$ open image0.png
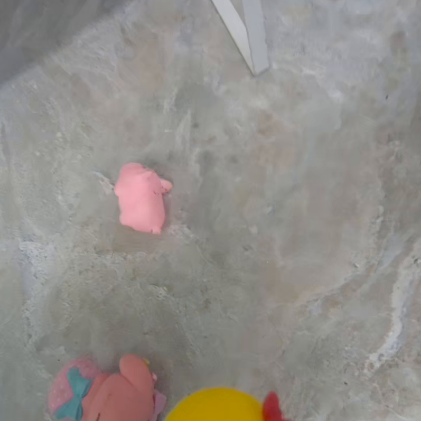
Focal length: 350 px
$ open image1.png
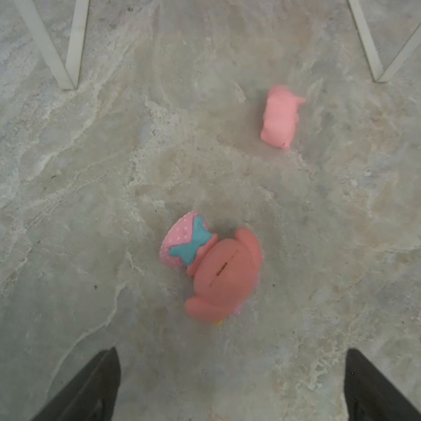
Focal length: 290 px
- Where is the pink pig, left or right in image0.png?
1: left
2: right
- 1: left
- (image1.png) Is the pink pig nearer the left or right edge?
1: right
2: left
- 1: right
